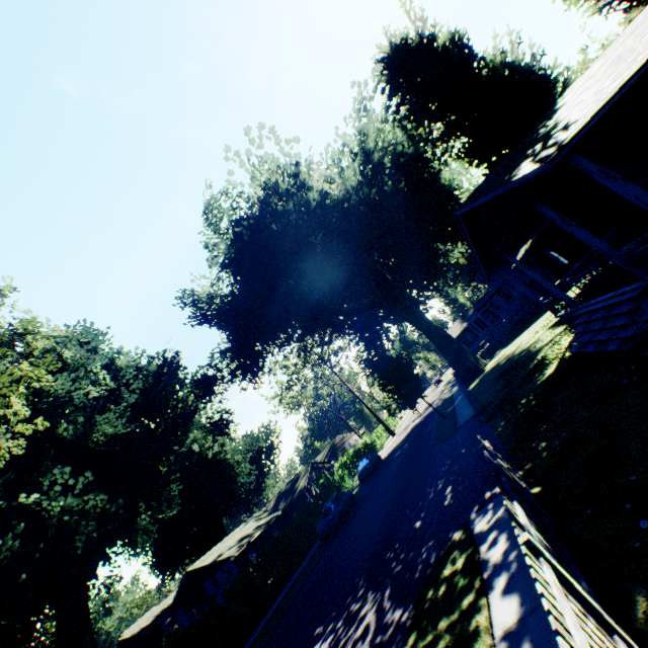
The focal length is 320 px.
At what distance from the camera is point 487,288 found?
45.9m

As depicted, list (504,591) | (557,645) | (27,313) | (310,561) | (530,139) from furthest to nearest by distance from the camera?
1. (27,313)
2. (310,561)
3. (530,139)
4. (504,591)
5. (557,645)

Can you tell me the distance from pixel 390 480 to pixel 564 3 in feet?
108

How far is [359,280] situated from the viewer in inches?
1590

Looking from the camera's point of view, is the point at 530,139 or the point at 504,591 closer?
the point at 504,591

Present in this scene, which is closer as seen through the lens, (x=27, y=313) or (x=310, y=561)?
(x=310, y=561)

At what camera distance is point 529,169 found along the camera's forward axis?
732 cm

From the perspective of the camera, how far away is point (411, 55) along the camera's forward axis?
20609 mm

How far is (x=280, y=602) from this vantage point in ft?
54.9

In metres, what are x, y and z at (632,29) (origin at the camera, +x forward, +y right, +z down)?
(9.77, 9.29, -8.87)

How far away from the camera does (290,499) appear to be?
4194 cm

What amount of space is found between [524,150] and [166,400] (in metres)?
31.6

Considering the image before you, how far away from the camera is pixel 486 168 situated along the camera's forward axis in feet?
64.8

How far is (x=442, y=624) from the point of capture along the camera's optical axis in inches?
216

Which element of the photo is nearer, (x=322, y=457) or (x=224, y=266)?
(x=224, y=266)

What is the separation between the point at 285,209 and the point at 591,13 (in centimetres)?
2354

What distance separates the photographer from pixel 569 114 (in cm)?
811

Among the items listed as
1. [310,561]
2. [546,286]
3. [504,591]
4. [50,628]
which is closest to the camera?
[504,591]

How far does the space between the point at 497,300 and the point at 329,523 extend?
129 ft

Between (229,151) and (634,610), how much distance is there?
109 feet

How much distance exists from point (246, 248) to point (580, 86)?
2117 cm

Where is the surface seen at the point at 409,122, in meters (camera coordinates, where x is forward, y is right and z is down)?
(21.72, 5.74, -13.54)

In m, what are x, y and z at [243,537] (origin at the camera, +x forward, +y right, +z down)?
(36.88, -9.16, 24.26)
